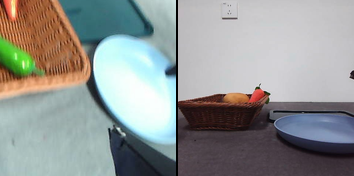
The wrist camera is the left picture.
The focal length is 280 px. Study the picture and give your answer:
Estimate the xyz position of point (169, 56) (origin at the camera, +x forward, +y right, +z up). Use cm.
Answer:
(61.4, 16.9, 6.7)

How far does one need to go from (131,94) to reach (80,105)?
0.110m

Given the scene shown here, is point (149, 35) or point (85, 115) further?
point (149, 35)

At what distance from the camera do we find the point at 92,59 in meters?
0.484

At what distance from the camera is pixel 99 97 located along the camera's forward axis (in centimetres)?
44.7

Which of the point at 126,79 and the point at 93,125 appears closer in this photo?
the point at 93,125

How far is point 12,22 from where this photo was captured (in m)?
0.414

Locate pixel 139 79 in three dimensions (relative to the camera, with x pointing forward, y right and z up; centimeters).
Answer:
(52.0, 9.1, 1.5)

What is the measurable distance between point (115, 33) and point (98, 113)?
0.198 m

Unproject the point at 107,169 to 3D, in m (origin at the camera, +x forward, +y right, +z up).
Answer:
(0.385, 0.026, -0.109)

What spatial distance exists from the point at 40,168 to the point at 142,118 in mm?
205

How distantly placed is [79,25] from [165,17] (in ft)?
0.918

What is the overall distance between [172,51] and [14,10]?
1.211ft

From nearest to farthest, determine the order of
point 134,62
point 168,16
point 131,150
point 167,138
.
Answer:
1. point 131,150
2. point 167,138
3. point 134,62
4. point 168,16

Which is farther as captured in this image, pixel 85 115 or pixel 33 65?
pixel 85 115

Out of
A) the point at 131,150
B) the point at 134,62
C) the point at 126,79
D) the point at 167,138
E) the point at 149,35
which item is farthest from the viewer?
the point at 149,35

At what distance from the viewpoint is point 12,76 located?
36.3cm

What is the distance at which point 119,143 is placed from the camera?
0.119 meters

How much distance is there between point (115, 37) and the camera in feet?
1.690

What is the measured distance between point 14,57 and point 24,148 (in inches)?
4.51

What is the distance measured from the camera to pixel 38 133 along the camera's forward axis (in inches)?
14.03

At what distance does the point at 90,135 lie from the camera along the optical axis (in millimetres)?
399

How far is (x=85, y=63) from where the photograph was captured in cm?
37.3
